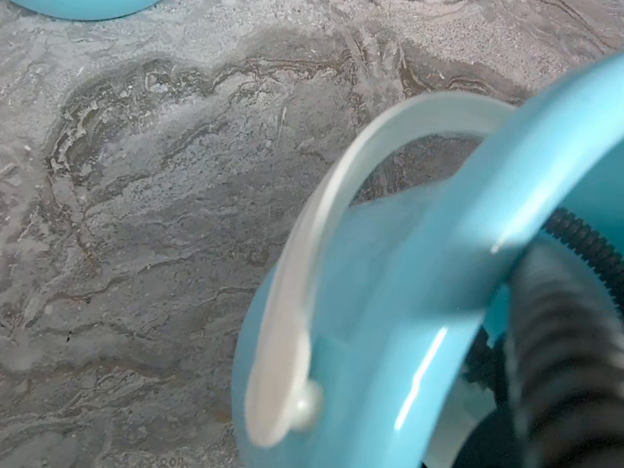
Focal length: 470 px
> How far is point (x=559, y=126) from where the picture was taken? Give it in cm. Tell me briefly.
Point (x=559, y=126) lies at roughly 7.2 centimeters from the camera.
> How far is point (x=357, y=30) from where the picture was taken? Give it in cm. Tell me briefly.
Point (x=357, y=30) lies at roughly 32.9 centimeters from the camera.
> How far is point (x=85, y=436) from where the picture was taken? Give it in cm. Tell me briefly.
Point (x=85, y=436) lies at roughly 23.5 centimeters from the camera.
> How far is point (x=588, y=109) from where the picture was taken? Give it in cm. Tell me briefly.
Point (x=588, y=109) lies at roughly 7.2 centimeters from the camera.
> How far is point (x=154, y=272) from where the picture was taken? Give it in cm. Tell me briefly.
Point (x=154, y=272) lies at roughly 26.1 centimeters from the camera.
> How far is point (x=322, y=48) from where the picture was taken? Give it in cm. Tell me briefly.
Point (x=322, y=48) lies at roughly 31.9 centimeters from the camera.
